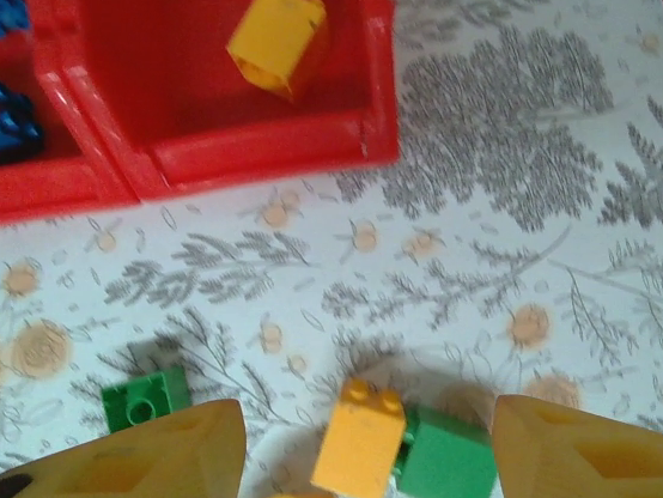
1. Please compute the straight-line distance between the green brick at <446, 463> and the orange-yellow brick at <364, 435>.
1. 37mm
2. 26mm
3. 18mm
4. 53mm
1. 37mm
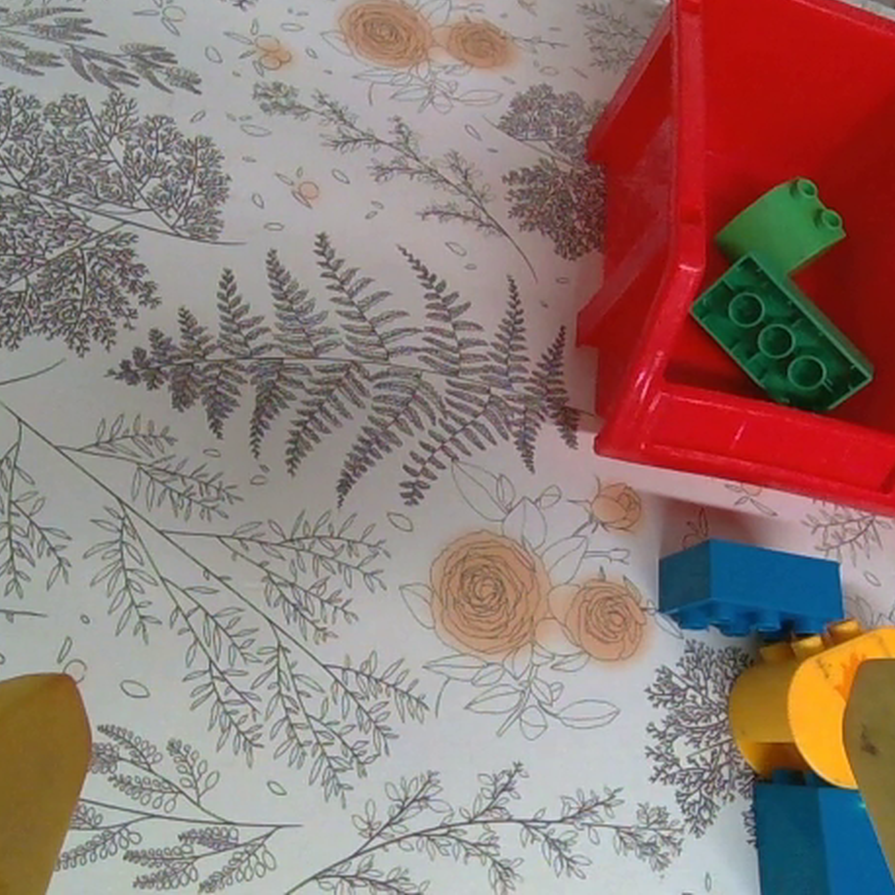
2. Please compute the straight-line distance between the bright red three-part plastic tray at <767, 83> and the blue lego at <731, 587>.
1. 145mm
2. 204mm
2. 204mm
